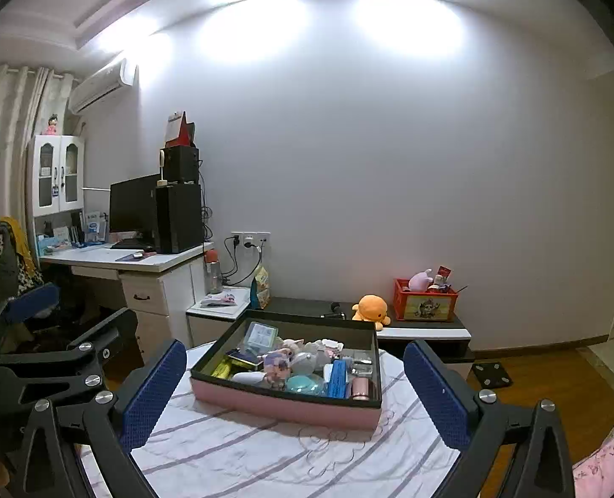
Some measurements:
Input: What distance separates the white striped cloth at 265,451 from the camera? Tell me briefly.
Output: Approximately 9.8 inches.
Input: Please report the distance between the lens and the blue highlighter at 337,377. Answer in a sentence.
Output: I'd estimate 14.1 inches.
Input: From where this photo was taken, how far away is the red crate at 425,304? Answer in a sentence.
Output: It's about 47.4 inches away.
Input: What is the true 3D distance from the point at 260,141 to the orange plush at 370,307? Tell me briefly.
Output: Best guess: 42.1 inches.
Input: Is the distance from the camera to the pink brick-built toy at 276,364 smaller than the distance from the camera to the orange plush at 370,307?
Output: Yes
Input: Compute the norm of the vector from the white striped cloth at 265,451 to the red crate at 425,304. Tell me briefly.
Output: Approximately 45.5 inches.
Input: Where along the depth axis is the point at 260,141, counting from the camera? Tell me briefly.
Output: 54.6 inches from the camera.
